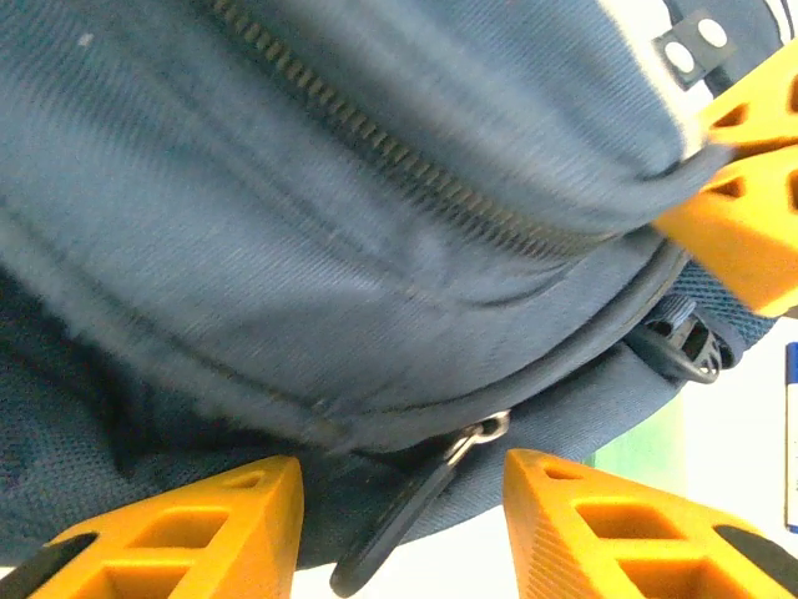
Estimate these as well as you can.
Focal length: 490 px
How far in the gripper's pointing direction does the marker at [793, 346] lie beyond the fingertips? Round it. 25 centimeters.
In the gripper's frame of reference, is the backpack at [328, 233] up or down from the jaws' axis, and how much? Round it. 5 centimeters up.
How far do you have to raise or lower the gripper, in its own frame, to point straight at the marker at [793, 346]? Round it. Move the gripper 12 centimeters down.
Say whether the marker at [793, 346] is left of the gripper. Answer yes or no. No.
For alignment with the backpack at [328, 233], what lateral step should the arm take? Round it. 1 centimeter left.
